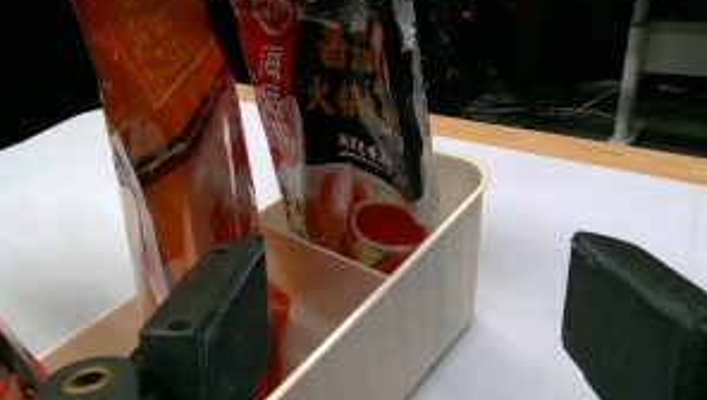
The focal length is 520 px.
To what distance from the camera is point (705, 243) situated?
0.313m

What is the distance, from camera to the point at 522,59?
189.0 centimetres

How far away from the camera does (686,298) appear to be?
2.76 inches

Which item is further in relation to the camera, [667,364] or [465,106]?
[465,106]

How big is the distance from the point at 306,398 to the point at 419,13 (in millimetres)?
1869

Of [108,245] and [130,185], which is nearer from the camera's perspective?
[130,185]

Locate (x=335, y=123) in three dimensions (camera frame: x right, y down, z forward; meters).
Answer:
(-0.008, -0.036, 0.251)

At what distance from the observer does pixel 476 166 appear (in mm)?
253

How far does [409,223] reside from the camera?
8.71 inches

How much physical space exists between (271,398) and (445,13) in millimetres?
2061

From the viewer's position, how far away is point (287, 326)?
0.997ft

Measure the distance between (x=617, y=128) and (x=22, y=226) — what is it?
1649 mm

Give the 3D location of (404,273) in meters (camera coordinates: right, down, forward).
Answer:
(0.020, 0.029, 0.201)

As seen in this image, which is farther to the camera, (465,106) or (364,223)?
(465,106)

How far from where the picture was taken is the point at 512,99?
81.10 inches

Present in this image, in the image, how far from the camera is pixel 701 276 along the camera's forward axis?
0.955ft

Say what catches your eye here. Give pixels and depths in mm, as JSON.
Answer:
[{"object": "box", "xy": [392, 293], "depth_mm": 197}, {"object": "darker red packet", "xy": [344, 89], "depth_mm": 239}]

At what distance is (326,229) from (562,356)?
0.460ft
